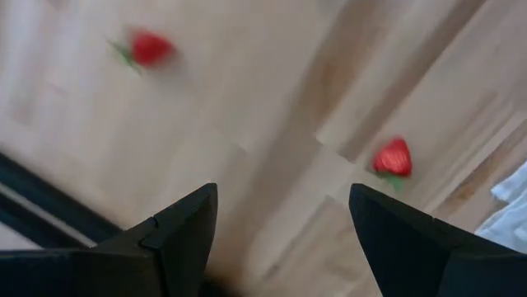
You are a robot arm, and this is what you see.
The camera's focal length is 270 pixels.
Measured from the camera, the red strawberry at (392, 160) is 221 mm away.
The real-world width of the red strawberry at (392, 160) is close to 28 mm.
